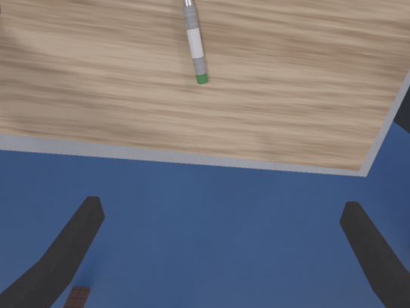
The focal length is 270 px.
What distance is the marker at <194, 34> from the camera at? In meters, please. About 0.314 meters.
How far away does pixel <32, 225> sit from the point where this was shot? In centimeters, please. About 153.9 centimeters.
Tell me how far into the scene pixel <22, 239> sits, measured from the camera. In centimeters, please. About 160.4 centimeters.
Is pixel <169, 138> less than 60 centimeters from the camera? Yes.
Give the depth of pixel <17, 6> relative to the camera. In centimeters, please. About 32.1 centimeters.
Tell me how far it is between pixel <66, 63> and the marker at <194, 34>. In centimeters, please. About 17.0 centimeters.
